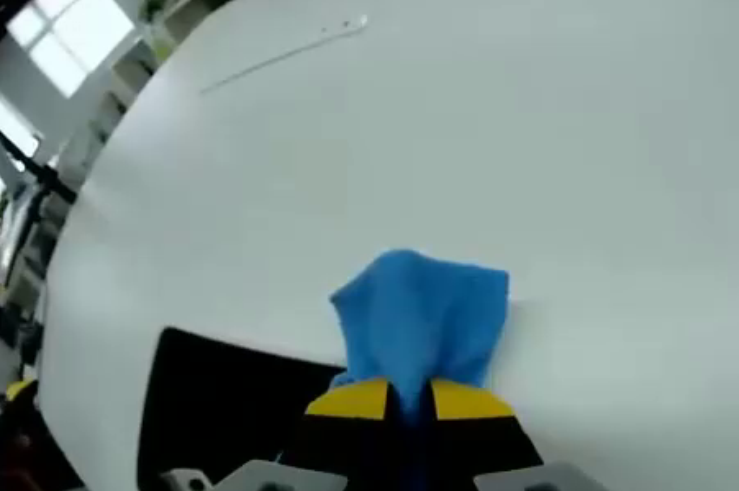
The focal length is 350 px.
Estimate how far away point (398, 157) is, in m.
0.236
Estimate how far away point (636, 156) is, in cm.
17.2
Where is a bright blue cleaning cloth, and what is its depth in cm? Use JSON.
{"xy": [423, 316], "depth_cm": 11.2}
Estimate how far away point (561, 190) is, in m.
0.181
